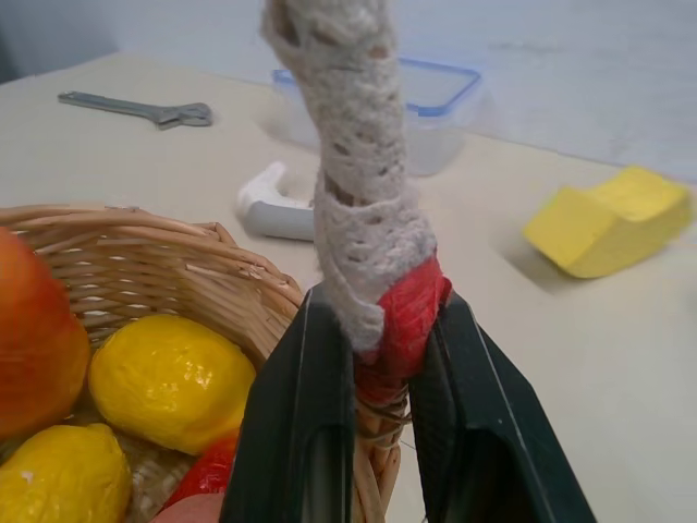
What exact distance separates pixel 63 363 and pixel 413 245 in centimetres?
16.0

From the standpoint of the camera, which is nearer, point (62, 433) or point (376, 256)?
point (376, 256)

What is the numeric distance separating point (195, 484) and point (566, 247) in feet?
0.866

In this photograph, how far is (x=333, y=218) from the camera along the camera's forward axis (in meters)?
0.063

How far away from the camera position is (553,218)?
0.297 m

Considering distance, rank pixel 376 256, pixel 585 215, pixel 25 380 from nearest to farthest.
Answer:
pixel 376 256
pixel 25 380
pixel 585 215

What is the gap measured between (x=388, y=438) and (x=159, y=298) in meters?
0.144

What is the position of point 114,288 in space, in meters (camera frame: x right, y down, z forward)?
(-0.105, 0.013, 0.198)

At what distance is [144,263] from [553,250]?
25.8 centimetres

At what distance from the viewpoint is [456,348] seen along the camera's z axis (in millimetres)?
64

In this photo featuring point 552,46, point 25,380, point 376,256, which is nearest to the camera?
point 376,256

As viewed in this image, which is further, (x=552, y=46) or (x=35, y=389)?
(x=552, y=46)

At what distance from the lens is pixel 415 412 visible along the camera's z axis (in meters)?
0.072

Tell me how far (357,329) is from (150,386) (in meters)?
0.137

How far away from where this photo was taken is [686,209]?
0.319 meters

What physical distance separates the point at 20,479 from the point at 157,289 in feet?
0.279

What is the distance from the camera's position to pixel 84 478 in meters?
0.153

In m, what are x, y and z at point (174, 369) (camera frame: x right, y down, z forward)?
(-0.068, 0.045, 0.175)

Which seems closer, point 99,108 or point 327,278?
point 327,278

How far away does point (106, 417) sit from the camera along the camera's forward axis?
0.596ft

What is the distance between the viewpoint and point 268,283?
0.175 m

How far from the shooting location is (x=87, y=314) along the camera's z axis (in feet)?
0.662

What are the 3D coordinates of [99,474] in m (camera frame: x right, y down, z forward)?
(-0.089, 0.080, 0.158)
